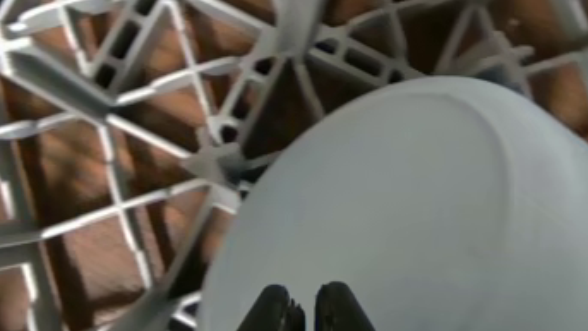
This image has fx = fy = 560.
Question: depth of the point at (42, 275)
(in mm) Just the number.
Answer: 198

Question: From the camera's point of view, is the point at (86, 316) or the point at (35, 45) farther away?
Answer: point at (86, 316)

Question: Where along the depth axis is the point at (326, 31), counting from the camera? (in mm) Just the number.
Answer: 207

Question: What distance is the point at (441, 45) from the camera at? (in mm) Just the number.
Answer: 216

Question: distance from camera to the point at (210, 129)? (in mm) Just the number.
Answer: 201

